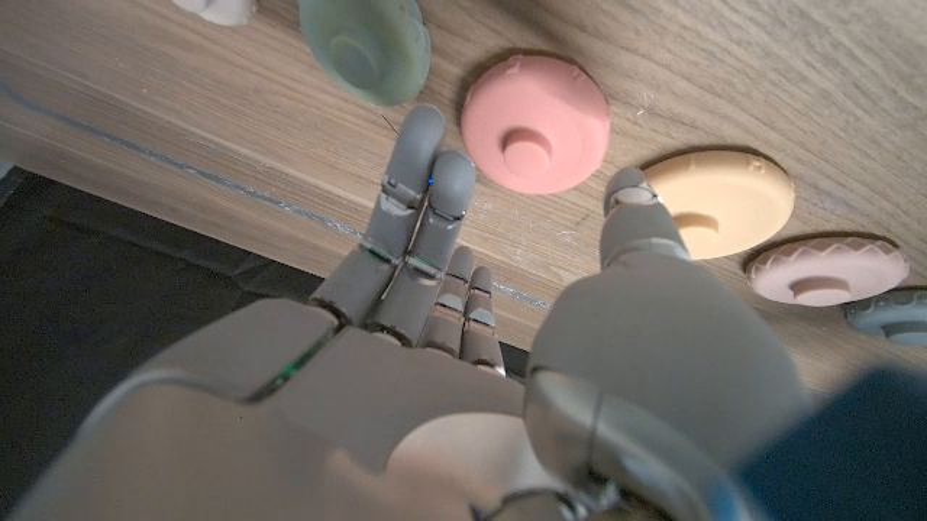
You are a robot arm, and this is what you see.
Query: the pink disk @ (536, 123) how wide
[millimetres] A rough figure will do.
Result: 77 mm.
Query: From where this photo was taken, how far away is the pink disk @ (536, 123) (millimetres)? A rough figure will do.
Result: 168 mm.
